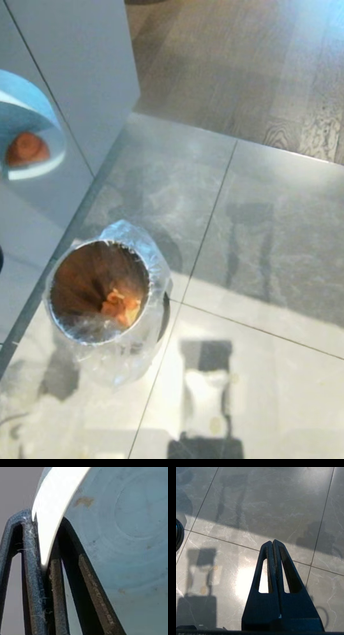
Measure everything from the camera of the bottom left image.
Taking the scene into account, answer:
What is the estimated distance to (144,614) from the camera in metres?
0.207

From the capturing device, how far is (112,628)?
9.3cm

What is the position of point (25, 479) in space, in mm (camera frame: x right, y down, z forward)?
(-65, -79, 412)

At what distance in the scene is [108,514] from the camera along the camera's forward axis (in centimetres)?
18.0

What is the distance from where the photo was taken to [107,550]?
191 mm

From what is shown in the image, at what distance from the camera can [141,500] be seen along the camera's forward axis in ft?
0.602

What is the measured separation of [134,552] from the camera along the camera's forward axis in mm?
199

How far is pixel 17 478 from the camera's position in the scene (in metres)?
0.405

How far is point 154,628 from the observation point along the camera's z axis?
20.4cm

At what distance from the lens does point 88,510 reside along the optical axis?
17.3 centimetres
